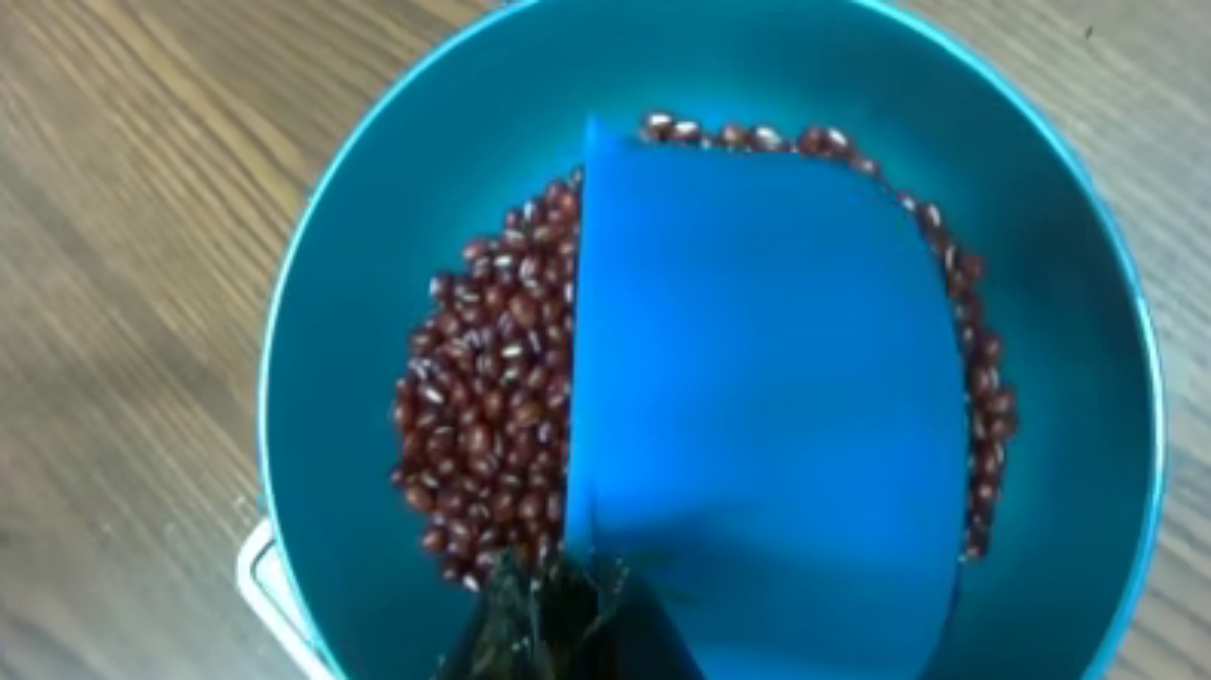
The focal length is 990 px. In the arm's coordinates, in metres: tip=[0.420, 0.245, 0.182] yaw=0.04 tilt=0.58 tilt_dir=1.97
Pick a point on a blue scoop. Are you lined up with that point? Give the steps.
Blue scoop: pixel (770, 370)
Spot straight below the gripper: (749, 457)
Offset right in the image ≈ 0.016 m
Offset up in the image ≈ 0.024 m
Image right, in the arm's axes = (cos(yaw), sin(yaw)) = (cos(0.04), sin(0.04)) = (0.999, 0.040)
Image up, in the arm's axes = (-sin(yaw), cos(yaw)) = (-0.040, 0.999)
Move = offset right × image right + offset up × image up = 0.016 × (0.999, 0.040) + 0.024 × (-0.040, 0.999) = (0.015, 0.025) m
Target = tip + move = (0.420, 0.245) + (0.015, 0.025) = (0.435, 0.270) m
Length of the move = √(0.015² + 0.025²) = 0.029 m
Lined up (within 0.02 m)? 0.029 ≥ 0.02, so no
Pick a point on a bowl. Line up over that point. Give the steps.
Bowl: pixel (715, 44)
Spot straight below the gripper: (749, 457)
Offset right in the image ≈ 0.000 m
Offset up in the image ≈ 0.093 m
Image right, in the arm's axes = (cos(yaw), sin(yaw)) = (cos(0.04), sin(0.04)) = (0.999, 0.040)
Image up, in the arm's axes = (-sin(yaw), cos(yaw)) = (-0.040, 0.999)
Move = offset right × image right + offset up × image up = 0.000 × (0.999, 0.040) + 0.093 × (-0.040, 0.999) = (-0.004, 0.093) m
Target = tip + move = (0.420, 0.245) + (-0.004, 0.093) = (0.416, 0.338) m
Length of the move = √((-0.004)² + 0.093²) = 0.093 m
Lined up before moving (within 0.02 m)? 0.093 ≥ 0.02, so no
